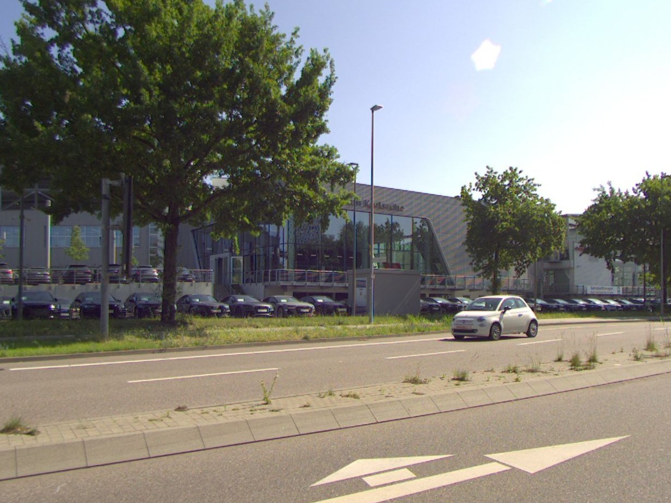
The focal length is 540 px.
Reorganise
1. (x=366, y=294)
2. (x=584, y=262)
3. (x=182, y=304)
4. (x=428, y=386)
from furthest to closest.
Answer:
(x=584, y=262)
(x=366, y=294)
(x=182, y=304)
(x=428, y=386)

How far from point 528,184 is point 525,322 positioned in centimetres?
1684

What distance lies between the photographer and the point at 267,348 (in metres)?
14.2

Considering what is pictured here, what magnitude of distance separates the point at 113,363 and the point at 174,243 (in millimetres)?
11563

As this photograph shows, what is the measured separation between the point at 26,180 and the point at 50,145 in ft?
7.04

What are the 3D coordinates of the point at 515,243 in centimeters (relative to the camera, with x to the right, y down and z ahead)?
(1017, -37, 3149)

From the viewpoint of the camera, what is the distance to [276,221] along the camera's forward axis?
80.9 feet

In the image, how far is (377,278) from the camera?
103 feet

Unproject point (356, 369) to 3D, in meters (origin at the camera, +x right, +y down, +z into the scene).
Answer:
(0.36, 2.04, 9.62)

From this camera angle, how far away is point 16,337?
590 inches

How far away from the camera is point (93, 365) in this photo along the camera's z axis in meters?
10.7

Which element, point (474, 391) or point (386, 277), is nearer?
point (474, 391)

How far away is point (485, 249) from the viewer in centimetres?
3384

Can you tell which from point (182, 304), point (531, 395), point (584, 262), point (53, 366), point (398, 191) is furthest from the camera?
point (584, 262)

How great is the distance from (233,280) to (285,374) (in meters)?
41.7

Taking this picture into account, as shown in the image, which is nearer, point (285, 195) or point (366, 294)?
point (285, 195)

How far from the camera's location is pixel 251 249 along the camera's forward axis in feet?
166

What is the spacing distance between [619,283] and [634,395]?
255ft

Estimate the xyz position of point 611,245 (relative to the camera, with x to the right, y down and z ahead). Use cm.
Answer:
(2126, -37, 4342)

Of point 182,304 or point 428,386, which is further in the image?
point 182,304

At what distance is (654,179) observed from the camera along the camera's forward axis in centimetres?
4499

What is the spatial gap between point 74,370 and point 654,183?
45.3 m

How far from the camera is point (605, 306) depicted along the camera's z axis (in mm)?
40817
